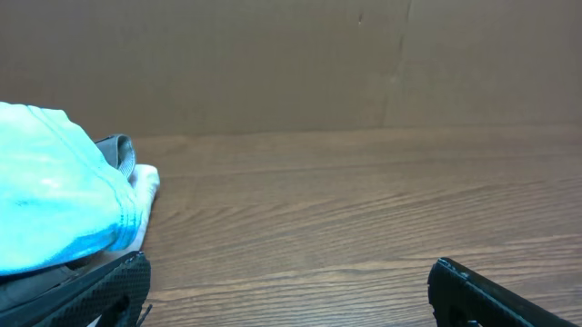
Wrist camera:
how much left or right till im lined up with the fabric @ (x=71, y=212)
Report lengths in centimetres. Reply in plain English.
=> Roughly 15.2 cm to the left.
fingertips to the fabric @ (x=71, y=212), forward component along the approach axis only in centimetres? Reply in plain English.
=> It's 9.6 cm.
